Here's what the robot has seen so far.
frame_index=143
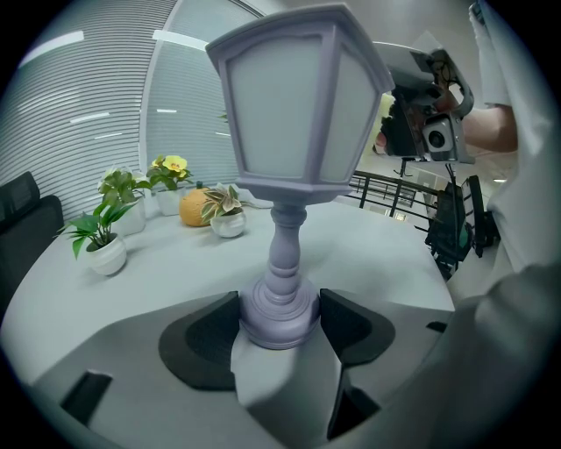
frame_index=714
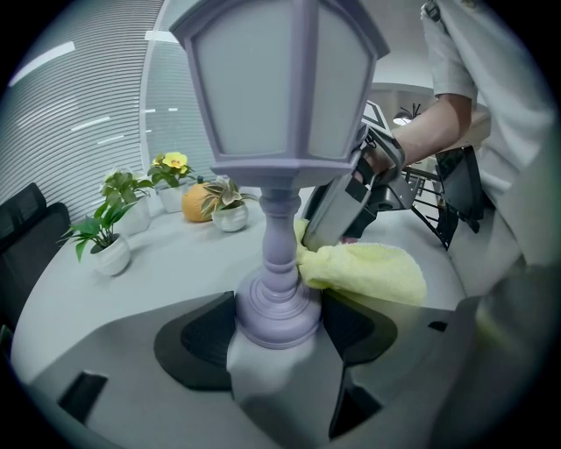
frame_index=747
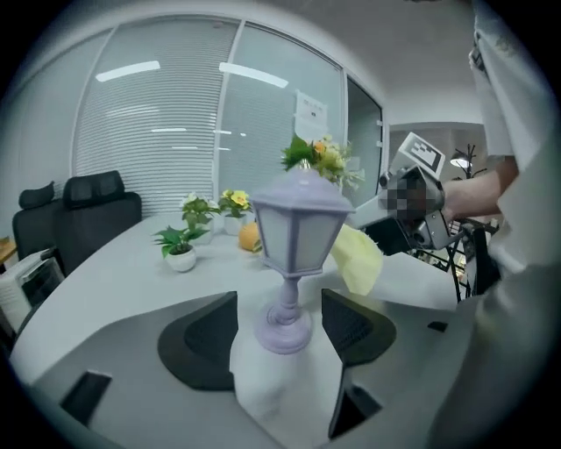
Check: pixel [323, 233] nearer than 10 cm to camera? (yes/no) Yes
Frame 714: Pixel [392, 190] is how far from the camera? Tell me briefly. It's roughly 12.2 cm from the lens.
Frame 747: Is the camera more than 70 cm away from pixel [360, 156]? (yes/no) Yes
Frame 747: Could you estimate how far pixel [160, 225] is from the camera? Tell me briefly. Around 46.9 cm.
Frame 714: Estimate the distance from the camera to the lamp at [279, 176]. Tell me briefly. Roughly 3.5 cm.
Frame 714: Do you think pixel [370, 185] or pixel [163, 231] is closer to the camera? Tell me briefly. Going with pixel [370, 185].
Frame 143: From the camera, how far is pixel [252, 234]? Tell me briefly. Estimated at 23.8 cm.
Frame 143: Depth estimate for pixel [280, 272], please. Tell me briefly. Estimated at 7.6 cm.
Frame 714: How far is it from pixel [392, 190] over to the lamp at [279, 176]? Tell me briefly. Straight line: 15.6 cm.
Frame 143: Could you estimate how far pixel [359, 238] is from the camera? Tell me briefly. About 25.0 cm.
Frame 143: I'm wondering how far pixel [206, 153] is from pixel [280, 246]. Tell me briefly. 87.7 cm or so.
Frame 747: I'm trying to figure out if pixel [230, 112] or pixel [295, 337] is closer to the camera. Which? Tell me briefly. Pixel [295, 337] is closer.
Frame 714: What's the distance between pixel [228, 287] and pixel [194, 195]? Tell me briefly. I get 20.0 cm.
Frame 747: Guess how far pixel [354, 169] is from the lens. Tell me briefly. It's roughly 173.9 cm from the lens.
